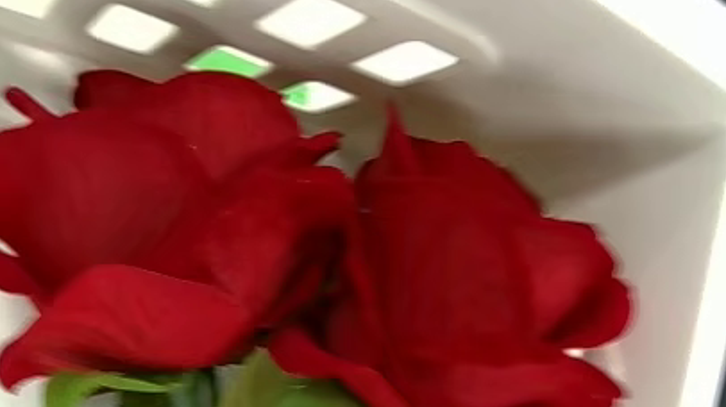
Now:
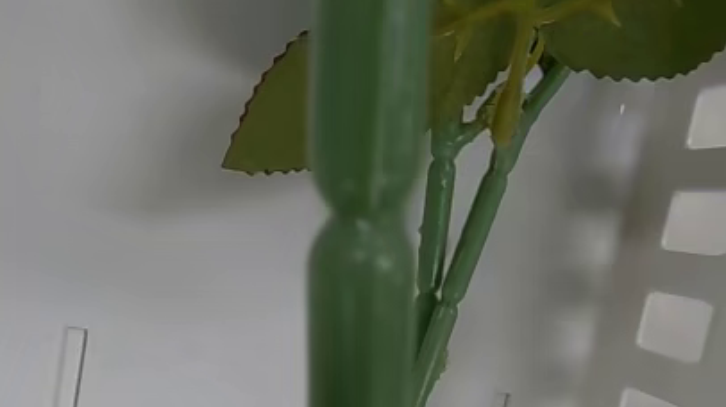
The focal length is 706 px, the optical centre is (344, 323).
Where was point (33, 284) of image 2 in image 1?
out of view
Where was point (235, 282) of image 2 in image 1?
out of view
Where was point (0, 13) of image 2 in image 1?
out of view
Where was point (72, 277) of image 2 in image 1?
out of view
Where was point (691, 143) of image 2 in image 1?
out of view
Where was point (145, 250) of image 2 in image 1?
out of view
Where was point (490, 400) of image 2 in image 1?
out of view
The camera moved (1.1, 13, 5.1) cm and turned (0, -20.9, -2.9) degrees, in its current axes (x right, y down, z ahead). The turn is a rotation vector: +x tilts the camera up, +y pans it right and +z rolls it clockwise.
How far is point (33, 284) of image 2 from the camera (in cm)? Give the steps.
Same point in image 1: out of view, so can't triangulate
Estimated depth: about 15.7 cm
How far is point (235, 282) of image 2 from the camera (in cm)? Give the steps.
Same point in image 1: out of view, so can't triangulate
Estimated depth: about 16.6 cm
